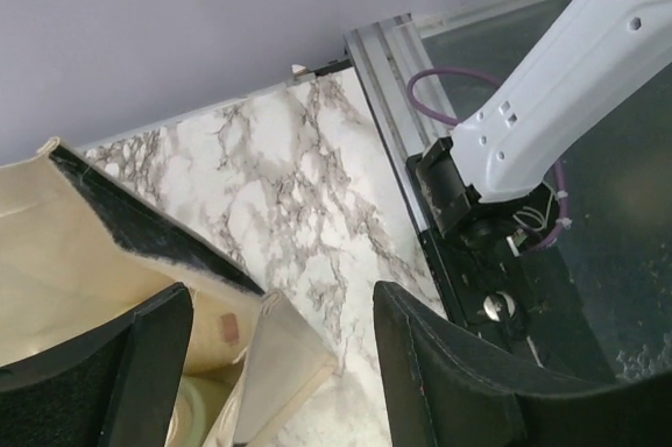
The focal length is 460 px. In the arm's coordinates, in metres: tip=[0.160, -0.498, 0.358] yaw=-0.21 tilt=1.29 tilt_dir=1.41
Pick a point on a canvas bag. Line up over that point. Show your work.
Canvas bag: pixel (41, 276)
Where the gripper would land: (351, 387)
Offset right in the image ≈ -0.209 m
Offset up in the image ≈ 0.064 m
Image right, in the arm's axes = (cos(yaw), sin(yaw)) = (cos(-0.21), sin(-0.21)) = (0.978, -0.208)
Image up, in the arm's axes = (-sin(yaw), cos(yaw)) = (0.208, 0.978)
Move = offset right × image right + offset up × image up = -0.209 × (0.978, -0.208) + 0.064 × (0.208, 0.978) = (-0.191, 0.106) m
New position = tip + move = (0.160, -0.498) + (-0.191, 0.106) = (-0.031, -0.392) m
Distance to move = √((-0.191)² + 0.106²) = 0.218 m
Lined up already (within 0.02 m)? 0.218 ≥ 0.02, so no
